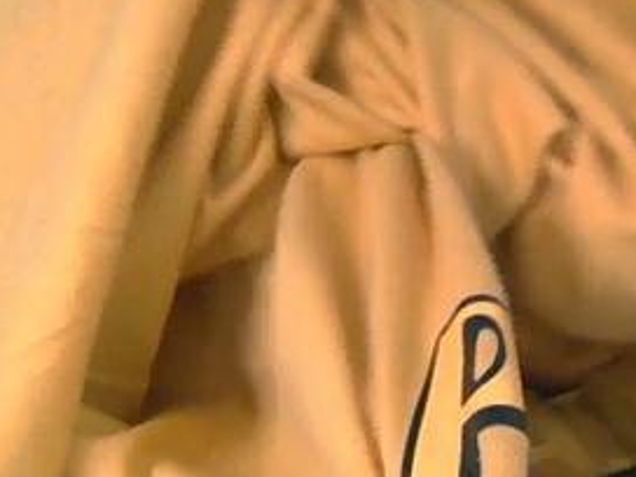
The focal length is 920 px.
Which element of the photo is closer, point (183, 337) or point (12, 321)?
point (12, 321)

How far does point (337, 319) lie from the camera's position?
139 millimetres

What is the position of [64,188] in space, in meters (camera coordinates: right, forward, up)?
(-0.041, 0.160, 0.008)

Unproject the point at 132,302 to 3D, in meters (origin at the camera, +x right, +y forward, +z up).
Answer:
(-0.032, 0.168, -0.011)

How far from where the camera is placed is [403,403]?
12.4 cm

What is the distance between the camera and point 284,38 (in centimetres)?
17.1

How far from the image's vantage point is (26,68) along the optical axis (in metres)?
0.181

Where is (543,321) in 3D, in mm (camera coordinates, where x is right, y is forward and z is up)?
(45, 179, -17)

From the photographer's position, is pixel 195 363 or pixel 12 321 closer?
pixel 12 321

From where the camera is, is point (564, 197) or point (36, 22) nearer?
point (564, 197)

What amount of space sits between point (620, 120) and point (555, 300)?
0.120 ft

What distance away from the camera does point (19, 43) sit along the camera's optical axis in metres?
0.186

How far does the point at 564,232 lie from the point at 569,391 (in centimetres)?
4.7

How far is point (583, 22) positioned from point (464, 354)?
0.287 ft

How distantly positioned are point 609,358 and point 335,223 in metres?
0.075

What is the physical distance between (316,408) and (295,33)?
73 millimetres

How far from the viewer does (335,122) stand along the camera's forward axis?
6.64 inches

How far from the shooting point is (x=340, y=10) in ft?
0.578

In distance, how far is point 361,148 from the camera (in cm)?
16.8

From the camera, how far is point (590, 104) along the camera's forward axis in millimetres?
167

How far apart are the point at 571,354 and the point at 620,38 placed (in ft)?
0.216
